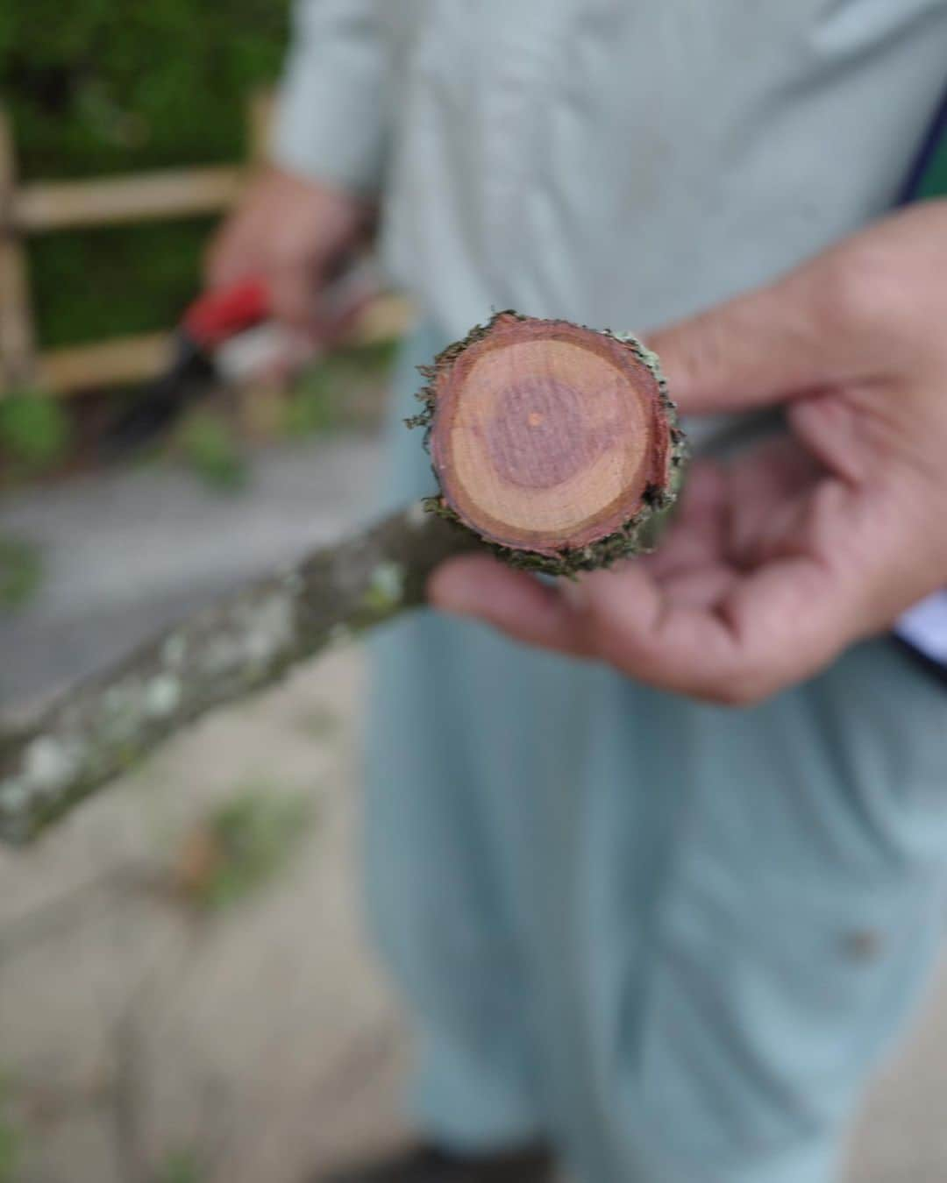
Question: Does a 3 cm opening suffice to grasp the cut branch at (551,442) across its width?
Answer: no

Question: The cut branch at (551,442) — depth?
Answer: 32.6 cm

